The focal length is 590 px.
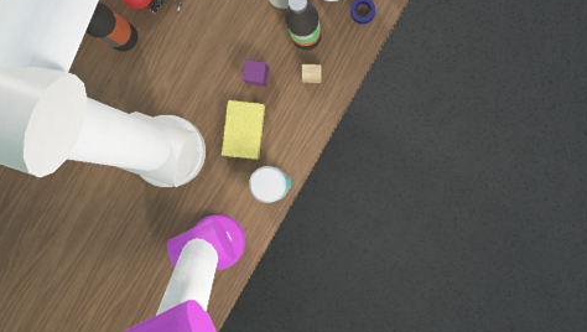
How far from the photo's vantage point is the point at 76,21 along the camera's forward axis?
2.019ft

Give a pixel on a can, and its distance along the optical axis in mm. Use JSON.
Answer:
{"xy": [270, 183], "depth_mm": 1068}

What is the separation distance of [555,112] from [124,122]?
1458mm

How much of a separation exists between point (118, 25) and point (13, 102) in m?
0.594

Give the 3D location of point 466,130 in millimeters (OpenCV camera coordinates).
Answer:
(555, -113, 1848)

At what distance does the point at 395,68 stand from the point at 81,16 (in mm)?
1375

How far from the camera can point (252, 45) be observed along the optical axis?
47.24 inches

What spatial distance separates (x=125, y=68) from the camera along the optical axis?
122.1 cm

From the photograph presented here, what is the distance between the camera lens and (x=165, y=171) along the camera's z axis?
1.069 meters

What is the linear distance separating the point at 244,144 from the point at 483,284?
1.054m

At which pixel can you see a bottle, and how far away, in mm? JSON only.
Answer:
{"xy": [112, 29], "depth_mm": 1099}

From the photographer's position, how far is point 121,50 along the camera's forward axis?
1.210 metres

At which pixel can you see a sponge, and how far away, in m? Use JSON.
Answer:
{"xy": [243, 130], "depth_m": 1.167}

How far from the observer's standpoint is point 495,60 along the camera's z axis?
1844mm

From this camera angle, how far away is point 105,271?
3.987 ft

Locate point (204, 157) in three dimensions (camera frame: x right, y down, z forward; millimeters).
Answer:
(-176, -16, 1198)

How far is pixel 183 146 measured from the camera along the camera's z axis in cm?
107.0
